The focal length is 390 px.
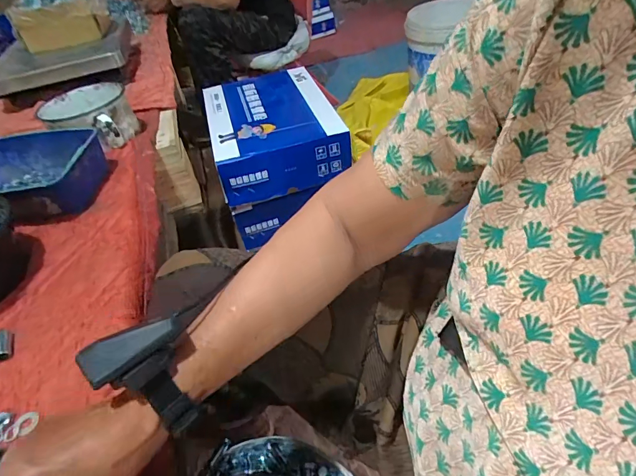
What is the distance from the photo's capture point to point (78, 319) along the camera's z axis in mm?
420

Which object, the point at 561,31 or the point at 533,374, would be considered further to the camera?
the point at 533,374

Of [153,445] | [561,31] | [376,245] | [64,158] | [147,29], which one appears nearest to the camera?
[561,31]

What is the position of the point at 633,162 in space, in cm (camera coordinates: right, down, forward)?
(15.7, -3.8, 19.5)

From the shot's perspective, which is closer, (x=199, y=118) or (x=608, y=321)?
(x=608, y=321)

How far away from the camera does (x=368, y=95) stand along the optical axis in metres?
1.703

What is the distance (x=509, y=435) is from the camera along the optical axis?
252 millimetres

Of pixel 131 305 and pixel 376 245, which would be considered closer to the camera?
pixel 376 245

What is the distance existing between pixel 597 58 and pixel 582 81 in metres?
0.012

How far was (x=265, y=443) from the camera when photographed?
0.541 meters

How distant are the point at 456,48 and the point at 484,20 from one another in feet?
0.072

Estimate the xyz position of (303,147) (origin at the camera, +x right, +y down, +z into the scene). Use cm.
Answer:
(-3.1, -18.8, 81.7)

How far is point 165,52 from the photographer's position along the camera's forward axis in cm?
107.4

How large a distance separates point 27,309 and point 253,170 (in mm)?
473

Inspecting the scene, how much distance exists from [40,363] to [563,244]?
0.473 m

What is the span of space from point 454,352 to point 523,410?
0.082 m

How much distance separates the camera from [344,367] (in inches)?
17.33

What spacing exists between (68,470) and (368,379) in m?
0.273

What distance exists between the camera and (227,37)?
1.366 metres

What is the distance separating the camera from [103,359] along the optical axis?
284 mm

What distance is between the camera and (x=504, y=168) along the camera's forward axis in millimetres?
239

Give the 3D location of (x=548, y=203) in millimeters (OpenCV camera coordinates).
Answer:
(136, -20, 232)

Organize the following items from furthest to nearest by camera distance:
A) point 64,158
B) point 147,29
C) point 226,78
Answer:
point 226,78 → point 147,29 → point 64,158
